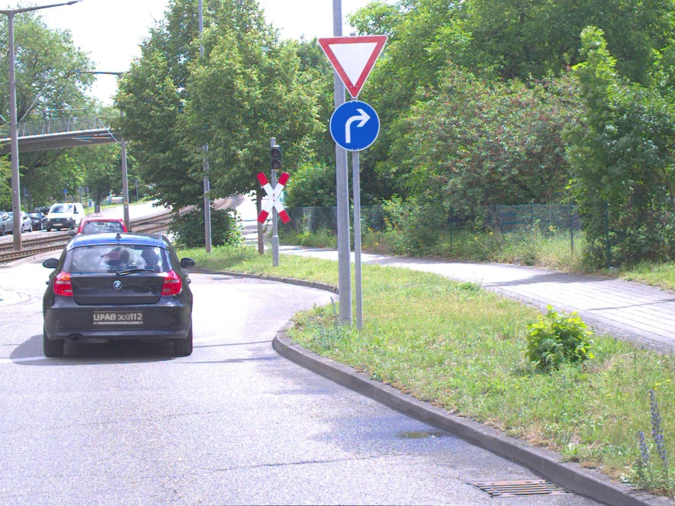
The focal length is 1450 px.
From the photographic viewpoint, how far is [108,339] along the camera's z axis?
1553cm

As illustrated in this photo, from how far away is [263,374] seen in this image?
1498 centimetres

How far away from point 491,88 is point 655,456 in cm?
2939

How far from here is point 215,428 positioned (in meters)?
11.3

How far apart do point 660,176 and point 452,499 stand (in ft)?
63.4

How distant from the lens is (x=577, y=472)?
8.48 metres

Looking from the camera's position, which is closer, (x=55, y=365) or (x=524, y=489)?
(x=524, y=489)

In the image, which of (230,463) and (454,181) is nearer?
(230,463)

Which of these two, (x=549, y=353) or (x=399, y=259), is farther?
(x=399, y=259)

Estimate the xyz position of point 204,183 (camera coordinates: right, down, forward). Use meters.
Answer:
(-4.36, -2.28, 47.33)

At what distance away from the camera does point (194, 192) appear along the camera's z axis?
4738 cm

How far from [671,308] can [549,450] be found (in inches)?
423

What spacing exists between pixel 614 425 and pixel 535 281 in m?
16.8

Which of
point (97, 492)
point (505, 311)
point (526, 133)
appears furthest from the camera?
point (526, 133)

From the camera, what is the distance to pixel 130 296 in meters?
15.6

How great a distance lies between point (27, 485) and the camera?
28.9 ft

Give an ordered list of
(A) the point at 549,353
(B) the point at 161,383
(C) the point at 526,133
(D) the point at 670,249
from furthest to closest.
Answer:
(C) the point at 526,133, (D) the point at 670,249, (B) the point at 161,383, (A) the point at 549,353

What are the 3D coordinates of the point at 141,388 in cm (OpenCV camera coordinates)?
(-189, 130, 1391)

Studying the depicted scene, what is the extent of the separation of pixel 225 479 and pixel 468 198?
2597 cm

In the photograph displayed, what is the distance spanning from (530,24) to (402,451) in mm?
35877

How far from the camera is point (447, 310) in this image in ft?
66.7

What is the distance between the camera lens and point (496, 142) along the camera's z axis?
114 feet

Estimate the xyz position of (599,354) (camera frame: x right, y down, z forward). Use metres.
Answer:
(2.40, 0.92, 13.29)
